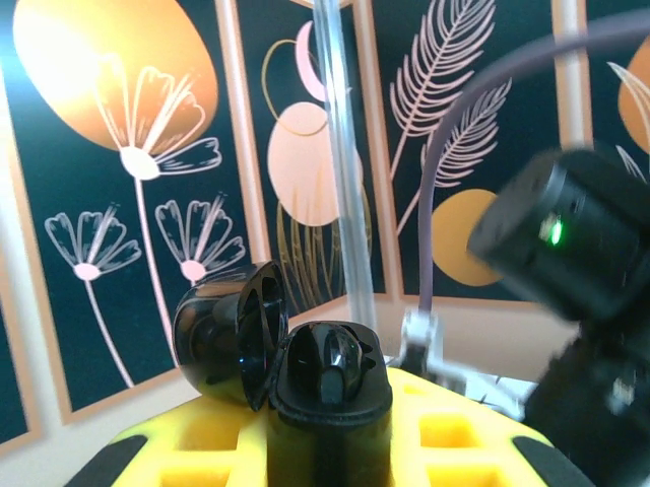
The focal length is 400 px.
### Range to the spot at (202, 431)?
Approximately 0.067 m.

### What's the distance from my viewpoint to the black charging case at pixel (327, 378)?
0.064 m or so.

### what depth is the spot at (615, 301) at
0.170 m.

### Q: distance between the spot at (47, 383) and the black charging case at pixel (327, 378)?
Looks like 0.531 m.

### Give me the depth of the spot at (325, 331).
The camera is 0.073 m from the spot at (325, 331).

### Which is the far one, the spot at (411, 45) or the spot at (543, 305)?
The spot at (411, 45) is deeper.

### I want to know how far the spot at (47, 383) is from the camera.
Roughly 0.462 m from the viewpoint.

### Using depth, how far is the spot at (615, 301) from the spot at (202, 431)?
Estimated: 0.179 m.

